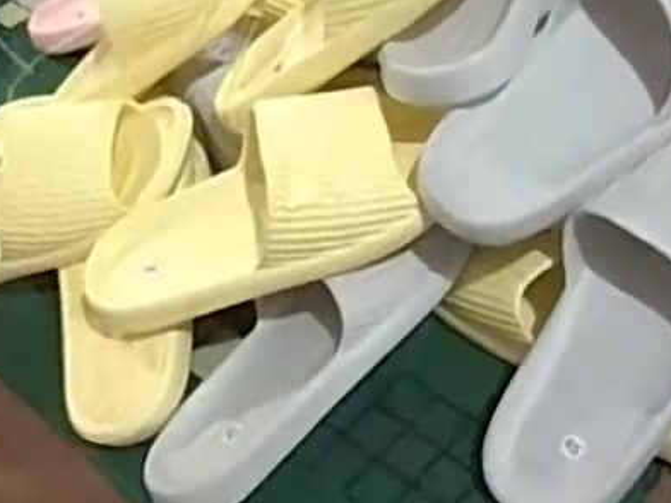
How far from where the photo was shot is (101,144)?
683 mm

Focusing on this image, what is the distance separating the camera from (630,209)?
54.2 centimetres

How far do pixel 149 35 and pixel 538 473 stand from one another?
15.35 inches

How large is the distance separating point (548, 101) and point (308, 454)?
24.8 centimetres

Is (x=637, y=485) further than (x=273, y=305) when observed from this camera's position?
No

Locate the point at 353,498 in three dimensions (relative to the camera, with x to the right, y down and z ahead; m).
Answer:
(0.011, 0.142, 0.583)

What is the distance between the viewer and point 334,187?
1.845 ft

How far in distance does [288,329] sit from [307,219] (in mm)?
93

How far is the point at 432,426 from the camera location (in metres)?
0.600

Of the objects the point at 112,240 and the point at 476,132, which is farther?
the point at 112,240

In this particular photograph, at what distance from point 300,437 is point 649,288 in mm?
213

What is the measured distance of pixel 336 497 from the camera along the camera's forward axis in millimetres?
584

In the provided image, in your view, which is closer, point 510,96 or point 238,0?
point 510,96

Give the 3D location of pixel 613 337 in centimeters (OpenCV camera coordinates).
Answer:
(15.8, 4.9, 56.1)

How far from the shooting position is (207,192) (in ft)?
2.110

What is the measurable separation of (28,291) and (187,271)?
156 millimetres

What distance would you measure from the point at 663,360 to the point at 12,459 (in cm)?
40.0

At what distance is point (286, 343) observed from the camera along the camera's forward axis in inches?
24.41

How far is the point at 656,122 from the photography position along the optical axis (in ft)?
1.793

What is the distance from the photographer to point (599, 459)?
1.770 feet

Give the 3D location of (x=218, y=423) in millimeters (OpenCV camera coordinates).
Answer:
(-67, 100, 595)
